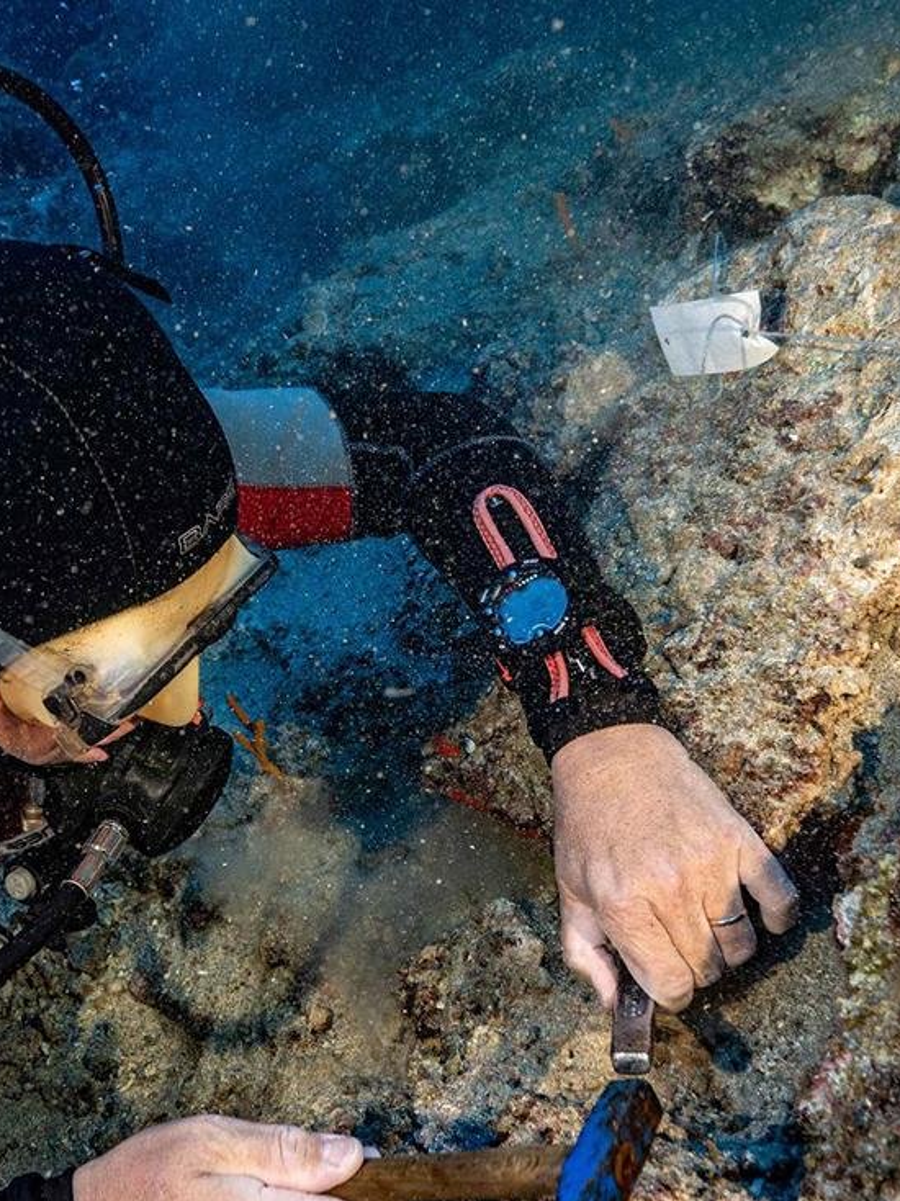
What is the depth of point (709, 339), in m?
0.76
